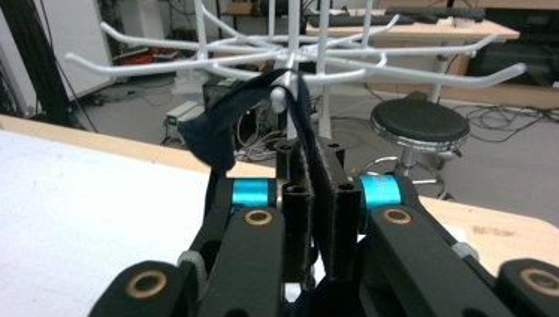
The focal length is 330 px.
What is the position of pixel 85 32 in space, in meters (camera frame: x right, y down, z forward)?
(-1.244, -0.812, 2.035)

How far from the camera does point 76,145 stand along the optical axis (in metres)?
0.490

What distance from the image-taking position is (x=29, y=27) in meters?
1.124

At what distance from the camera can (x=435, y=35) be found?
49.95 inches

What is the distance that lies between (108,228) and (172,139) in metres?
1.556

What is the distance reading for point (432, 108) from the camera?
3.850 feet

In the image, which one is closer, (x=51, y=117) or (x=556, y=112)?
(x=51, y=117)

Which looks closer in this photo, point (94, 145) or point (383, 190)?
point (383, 190)

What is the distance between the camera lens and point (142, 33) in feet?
8.748

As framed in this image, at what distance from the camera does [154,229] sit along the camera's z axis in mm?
344

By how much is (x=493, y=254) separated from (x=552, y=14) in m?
2.389

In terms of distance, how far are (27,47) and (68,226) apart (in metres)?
1.170

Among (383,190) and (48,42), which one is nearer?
(383,190)

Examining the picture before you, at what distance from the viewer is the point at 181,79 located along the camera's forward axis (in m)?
2.567

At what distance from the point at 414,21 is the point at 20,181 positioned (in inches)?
60.04

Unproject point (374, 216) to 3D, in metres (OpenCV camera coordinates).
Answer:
(0.020, 0.012, 0.070)

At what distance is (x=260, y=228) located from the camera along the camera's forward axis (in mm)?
67

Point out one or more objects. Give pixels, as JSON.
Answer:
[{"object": "dark cloth band", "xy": [215, 130]}]
